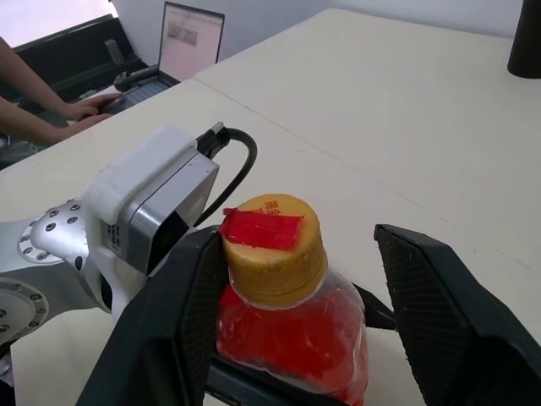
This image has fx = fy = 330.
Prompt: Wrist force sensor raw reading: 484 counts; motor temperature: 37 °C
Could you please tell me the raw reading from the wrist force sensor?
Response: The wrist force sensor's raw reading is 484 counts.

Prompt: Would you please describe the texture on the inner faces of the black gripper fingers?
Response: The inner faces of the black fingers have a ridged texture.

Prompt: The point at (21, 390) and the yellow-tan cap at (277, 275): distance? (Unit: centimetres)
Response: 30.7 centimetres

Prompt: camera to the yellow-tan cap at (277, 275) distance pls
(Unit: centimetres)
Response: 8.7 centimetres

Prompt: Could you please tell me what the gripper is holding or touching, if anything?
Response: The gripper's left finger appears to be touching a clear container with red contents and a yellow-tan lid.

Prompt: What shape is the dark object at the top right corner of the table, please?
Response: It looks cylindrical.

